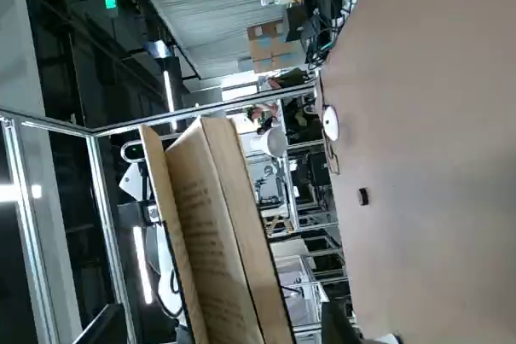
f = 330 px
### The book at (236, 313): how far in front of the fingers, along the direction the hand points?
11 mm

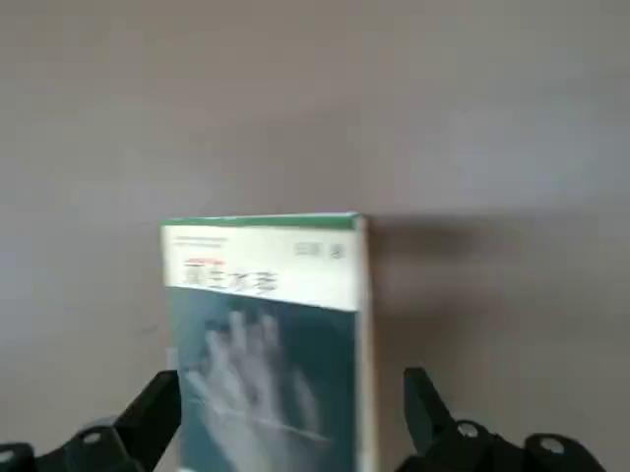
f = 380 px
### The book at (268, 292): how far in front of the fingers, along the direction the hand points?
115 mm

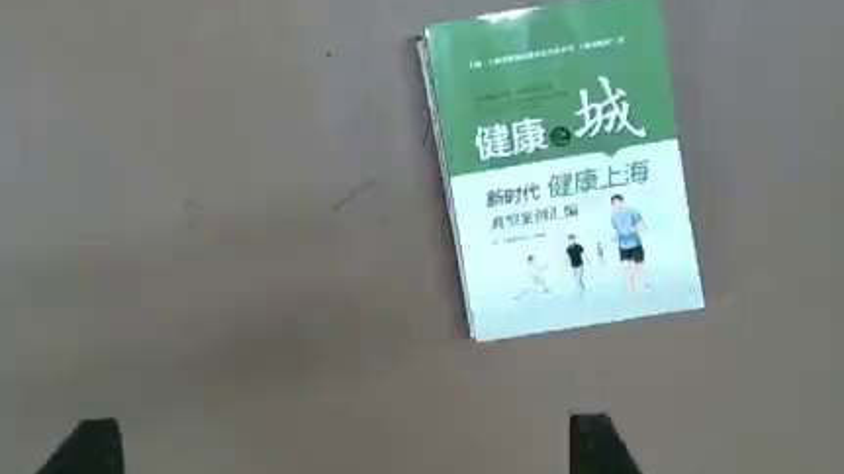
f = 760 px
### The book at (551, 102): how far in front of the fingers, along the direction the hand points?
410 mm

